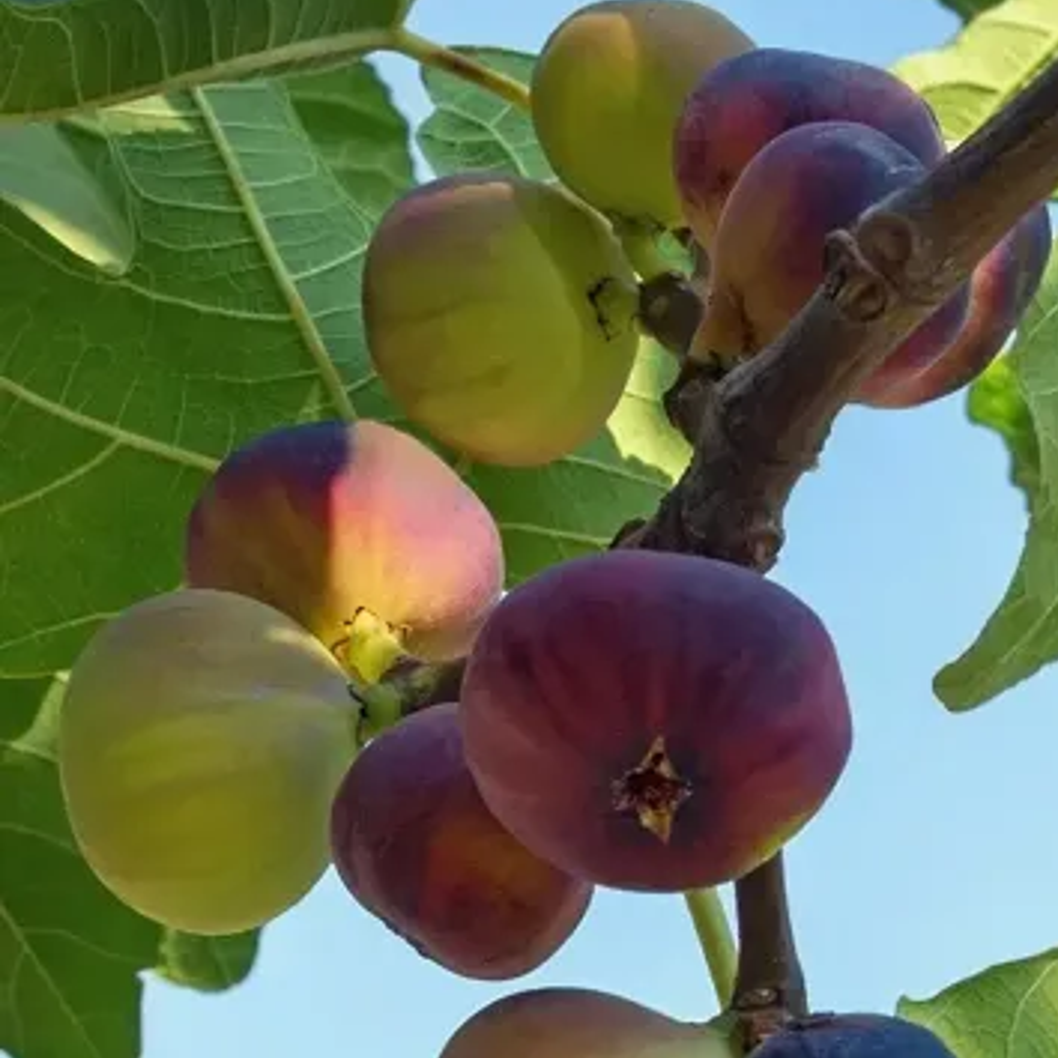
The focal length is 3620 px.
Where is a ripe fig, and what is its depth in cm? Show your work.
Position in the image: (653, 718)
Edges: (461, 703), (850, 733)
Apparent size = sqrt((850 - 461)**2 + (733 - 703)**2) = 390 px
Actual size ~ 4.7 cm
Distance = focal length * actual size / apparent size = 3620 * 4.7 / 390 = 43.6 cm
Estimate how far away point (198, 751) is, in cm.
51.9
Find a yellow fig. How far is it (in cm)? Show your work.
Position in the image: (204, 757)
Edges: (204, 590), (207, 933)
Apparent size = sqrt((207 - 204)**2 + (933 - 590)**2) = 343 px
Actual size ~ 5.0 cm
Distance = focal length * actual size / apparent size = 3620 * 5.0 / 343 = 52.8 cm
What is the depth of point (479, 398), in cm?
57.2
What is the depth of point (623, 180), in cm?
58.5
